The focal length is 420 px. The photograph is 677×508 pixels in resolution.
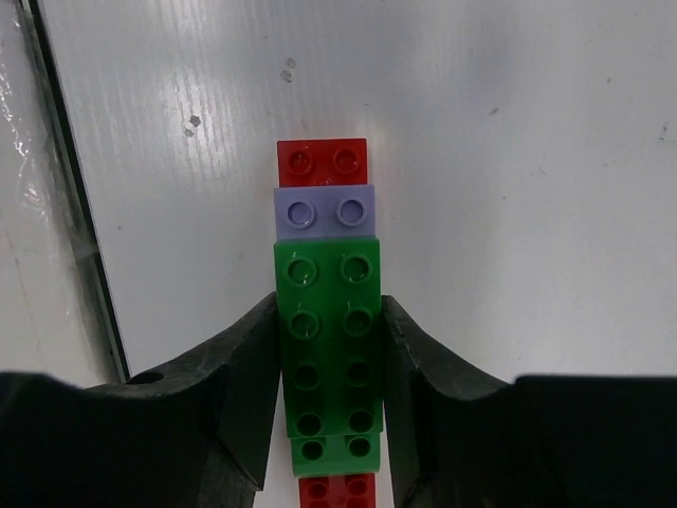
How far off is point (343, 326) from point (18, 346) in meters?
0.132

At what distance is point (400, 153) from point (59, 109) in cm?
12.8

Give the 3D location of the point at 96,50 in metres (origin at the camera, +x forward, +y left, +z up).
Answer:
(0.149, 0.091, 0.073)

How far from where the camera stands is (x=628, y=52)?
167mm

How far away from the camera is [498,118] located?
167 mm

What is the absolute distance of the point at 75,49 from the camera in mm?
148

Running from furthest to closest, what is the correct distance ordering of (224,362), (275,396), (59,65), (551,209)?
(551,209)
(59,65)
(275,396)
(224,362)

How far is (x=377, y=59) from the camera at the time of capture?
0.521ft

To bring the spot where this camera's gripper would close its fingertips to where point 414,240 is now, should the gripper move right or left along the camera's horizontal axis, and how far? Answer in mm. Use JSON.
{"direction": "right", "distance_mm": 33}

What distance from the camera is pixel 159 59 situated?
0.152 m

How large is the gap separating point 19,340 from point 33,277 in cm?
2.6

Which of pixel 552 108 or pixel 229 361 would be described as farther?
pixel 552 108

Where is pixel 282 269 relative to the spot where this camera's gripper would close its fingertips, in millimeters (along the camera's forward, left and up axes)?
(-23, 14, 13)

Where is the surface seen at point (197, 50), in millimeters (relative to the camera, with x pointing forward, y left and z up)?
(152, 55, 74)

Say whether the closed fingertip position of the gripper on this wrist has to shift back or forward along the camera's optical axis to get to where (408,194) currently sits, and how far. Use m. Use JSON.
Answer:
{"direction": "forward", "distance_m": 0.019}

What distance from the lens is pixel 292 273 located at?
0.129 m

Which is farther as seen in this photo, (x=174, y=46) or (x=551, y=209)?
(x=551, y=209)

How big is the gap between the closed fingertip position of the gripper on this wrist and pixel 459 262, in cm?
6.1

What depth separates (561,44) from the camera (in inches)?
6.46

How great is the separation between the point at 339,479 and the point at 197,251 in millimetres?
102

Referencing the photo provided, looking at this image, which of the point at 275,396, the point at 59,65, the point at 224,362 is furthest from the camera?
the point at 59,65

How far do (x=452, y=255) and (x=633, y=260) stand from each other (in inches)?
3.29

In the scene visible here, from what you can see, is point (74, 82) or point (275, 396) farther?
point (74, 82)

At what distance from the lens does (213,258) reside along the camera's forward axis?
6.52 inches

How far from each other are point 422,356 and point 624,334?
15.0 cm

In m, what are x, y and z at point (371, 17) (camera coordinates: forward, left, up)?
(0.156, -0.009, 0.089)

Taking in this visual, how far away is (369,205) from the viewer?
0.435 feet
